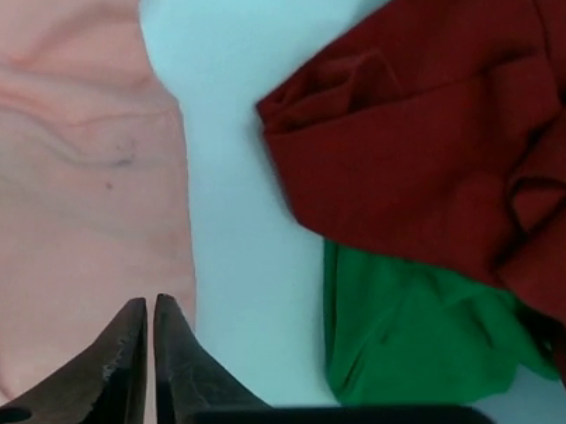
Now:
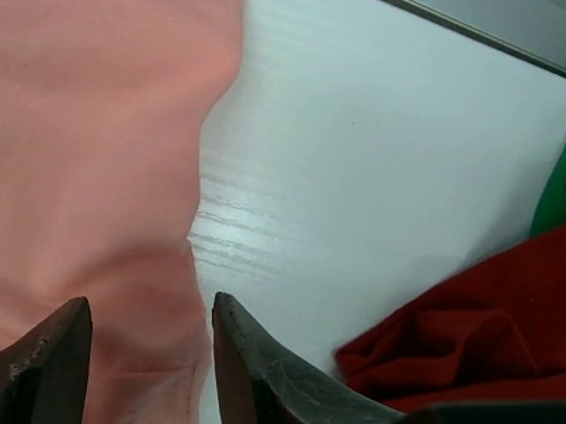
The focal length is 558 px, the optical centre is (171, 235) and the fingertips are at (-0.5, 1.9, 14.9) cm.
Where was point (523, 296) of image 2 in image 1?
[393, 40]
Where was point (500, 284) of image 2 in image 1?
[377, 33]
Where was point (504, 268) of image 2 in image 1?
[379, 21]
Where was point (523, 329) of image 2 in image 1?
[393, 65]
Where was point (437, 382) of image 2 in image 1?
[335, 113]
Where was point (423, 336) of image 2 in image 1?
[322, 81]
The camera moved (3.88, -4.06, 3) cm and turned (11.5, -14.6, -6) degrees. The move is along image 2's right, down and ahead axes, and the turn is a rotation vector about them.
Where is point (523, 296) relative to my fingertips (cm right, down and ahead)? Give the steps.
Same point in image 1: (393, 40)
Lens distortion: small
With the camera's turn undone = (393, 40) rotated by (-11.5, 14.6, 6) degrees = (581, 174)
Parallax in y = 174 - 296 = -122 px
Pixels from centre = 174 - 235 = -61 px
Depth = (focal length * move down - pixels from centre * move ahead) / parallax = (558 * (-4.06) - (-61) * 3) / (-122) = (-2265.48 - (-183)) / (-122) = -2082.48 / (-122) = 17.1 cm
Right of the camera = (x - centre x) * depth / focal length = (523 - 171) * 17.1 / 558 = 10.8 cm
Down from the camera = (y - centre y) * depth / focal length = (296 - 235) * 17.1 / 558 = 1.9 cm
From the fingertips = (right, down, depth) - fingertips = (10.8, 1.9, 17.1) - (-0.5, 1.9, 14.9) = (11.3, 0.0, 2.2) cm
If I closed now, would that point be between the fingertips? no
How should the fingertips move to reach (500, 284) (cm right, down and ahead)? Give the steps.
Same point in image 1: (377, 33)
Lens distortion: small
With the camera's turn undone = (377, 33) rotated by (-11.5, 14.6, 6) degrees = (561, 166)
Parallax in y = 166 - 284 = -118 px
Pixels from centre = 166 - 235 = -69 px
Depth = (focal length * move down - pixels from centre * move ahead) / parallax = (558 * (-4.06) - (-69) * 3) / (-118) = (-2265.48 - (-207)) / (-118) = -2058.48 / (-118) = 17.4 cm
Right of the camera: about 10.4 cm
Down from the camera: about 1.5 cm
From the fingertips = (right, down, depth) - fingertips = (10.4, 1.5, 17.4) - (-0.5, 1.9, 14.9) = (10.9, -0.4, 2.5) cm
If I closed now, would that point be between the fingertips? no
